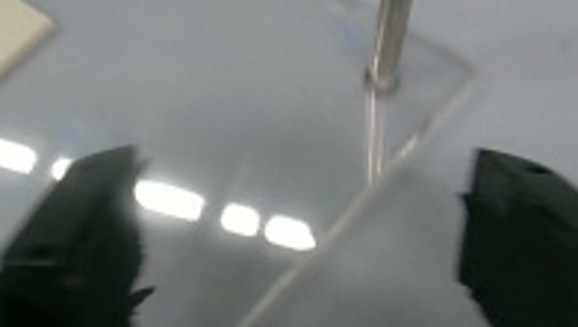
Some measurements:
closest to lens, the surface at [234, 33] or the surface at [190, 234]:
the surface at [190, 234]
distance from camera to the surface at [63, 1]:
16.5 centimeters
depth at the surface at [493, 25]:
15.8 centimeters
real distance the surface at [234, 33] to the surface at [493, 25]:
6.2 centimeters
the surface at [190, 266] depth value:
12.7 centimeters
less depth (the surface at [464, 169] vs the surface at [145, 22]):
the surface at [464, 169]
